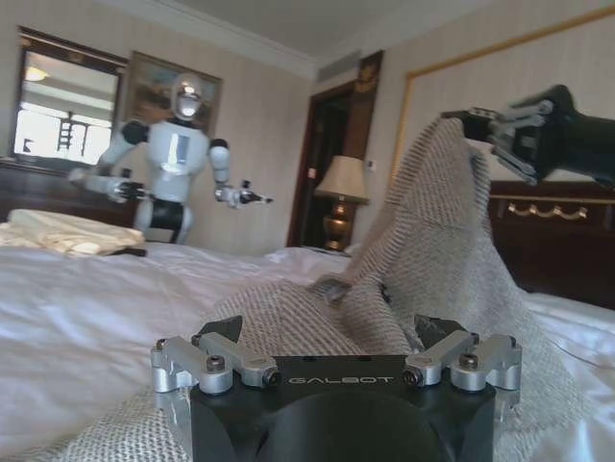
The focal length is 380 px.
Verify: point (413, 19) has smaller depth from the camera than point (460, 88).
no
Verify: point (369, 156) has smaller depth from the camera than point (220, 109).
yes
Verify: point (412, 90) has smaller depth from the camera than point (140, 46).
yes
Between point (220, 109) and point (412, 90), what's the distance (cm)?
186 centimeters
Report the depth value at point (21, 129). Give it in cm.
289 centimeters
Distance between point (140, 46) and point (369, 156) please
Give it in cm.
220 centimeters
